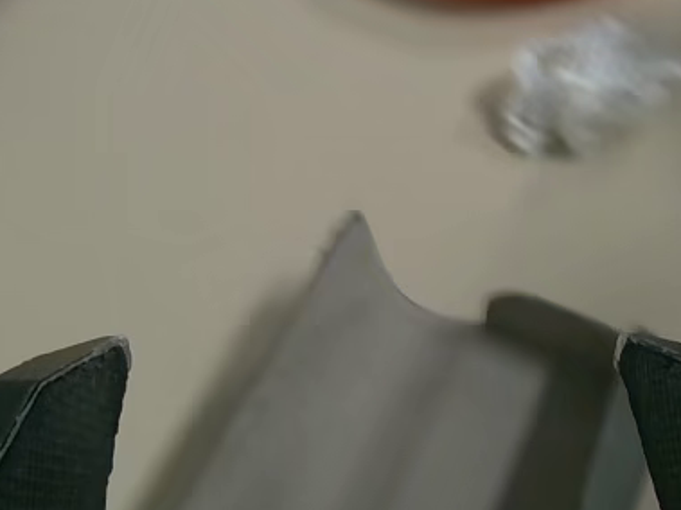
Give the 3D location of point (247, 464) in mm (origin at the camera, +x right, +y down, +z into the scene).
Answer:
(-30, 67, 223)

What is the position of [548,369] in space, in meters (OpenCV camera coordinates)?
(0.068, 0.038, 0.232)

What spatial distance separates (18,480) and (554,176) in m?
0.253

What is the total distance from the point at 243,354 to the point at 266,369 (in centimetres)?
1.1

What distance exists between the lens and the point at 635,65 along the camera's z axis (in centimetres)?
28.5

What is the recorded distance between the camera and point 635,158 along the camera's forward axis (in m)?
0.285

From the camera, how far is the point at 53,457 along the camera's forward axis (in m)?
0.073

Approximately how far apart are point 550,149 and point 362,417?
0.137 meters

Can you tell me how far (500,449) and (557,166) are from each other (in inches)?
4.85

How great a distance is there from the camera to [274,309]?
25.8cm

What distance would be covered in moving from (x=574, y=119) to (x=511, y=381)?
0.109 meters

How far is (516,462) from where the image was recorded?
215 millimetres

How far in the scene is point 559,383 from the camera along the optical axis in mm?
229

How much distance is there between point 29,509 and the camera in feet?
0.218

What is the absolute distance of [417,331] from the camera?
24.6 centimetres

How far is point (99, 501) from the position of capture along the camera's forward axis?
0.290 feet

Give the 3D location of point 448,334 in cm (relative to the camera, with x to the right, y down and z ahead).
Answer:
(3.7, 2.8, 24.4)
